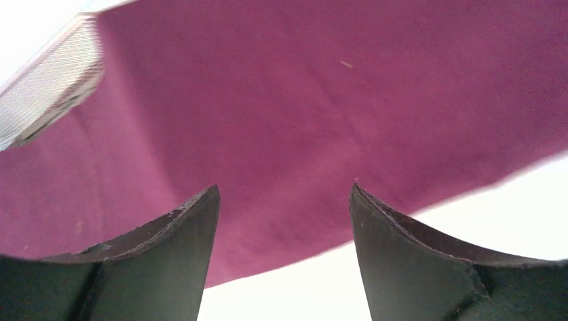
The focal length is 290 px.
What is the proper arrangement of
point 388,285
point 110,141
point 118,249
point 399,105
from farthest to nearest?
point 110,141 > point 399,105 > point 388,285 > point 118,249

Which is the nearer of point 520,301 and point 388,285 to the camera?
point 520,301

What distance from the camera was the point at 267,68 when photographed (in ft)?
0.845

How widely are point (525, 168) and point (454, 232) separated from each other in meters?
0.069

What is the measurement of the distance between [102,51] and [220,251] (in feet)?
0.695

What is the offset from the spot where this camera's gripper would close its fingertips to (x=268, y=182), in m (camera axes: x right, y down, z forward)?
(-0.014, 0.003, 0.104)

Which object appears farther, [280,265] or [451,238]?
[280,265]

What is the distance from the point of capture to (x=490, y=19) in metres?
0.204

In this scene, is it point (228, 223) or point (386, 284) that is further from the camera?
point (228, 223)

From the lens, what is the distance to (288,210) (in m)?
0.252

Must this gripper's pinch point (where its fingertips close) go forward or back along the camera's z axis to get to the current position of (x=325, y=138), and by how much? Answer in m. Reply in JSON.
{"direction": "forward", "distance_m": 0.102}

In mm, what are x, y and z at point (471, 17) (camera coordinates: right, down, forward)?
(135, -105, 208)

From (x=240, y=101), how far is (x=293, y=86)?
49 mm

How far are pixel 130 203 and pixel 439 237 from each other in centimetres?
32.4

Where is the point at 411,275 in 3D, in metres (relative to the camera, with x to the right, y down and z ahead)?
(0.033, 0.031, 0.076)

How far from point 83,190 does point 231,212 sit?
23.7 centimetres

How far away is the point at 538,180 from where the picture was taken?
0.207 metres

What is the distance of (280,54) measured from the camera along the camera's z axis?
0.838 ft

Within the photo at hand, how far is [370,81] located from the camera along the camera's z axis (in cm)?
23.9

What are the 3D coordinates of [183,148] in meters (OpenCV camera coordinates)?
(-0.092, -0.011, 0.258)

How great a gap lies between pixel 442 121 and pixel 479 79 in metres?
0.039

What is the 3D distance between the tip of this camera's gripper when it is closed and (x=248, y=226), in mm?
116

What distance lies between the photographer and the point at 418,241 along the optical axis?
0.080 m

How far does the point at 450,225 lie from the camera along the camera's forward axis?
9.16 inches

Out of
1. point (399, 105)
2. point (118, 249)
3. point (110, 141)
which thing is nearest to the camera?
point (118, 249)

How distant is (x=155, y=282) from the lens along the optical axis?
0.250 feet

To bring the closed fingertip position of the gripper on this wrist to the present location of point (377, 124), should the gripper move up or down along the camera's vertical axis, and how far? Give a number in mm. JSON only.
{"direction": "up", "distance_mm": 47}
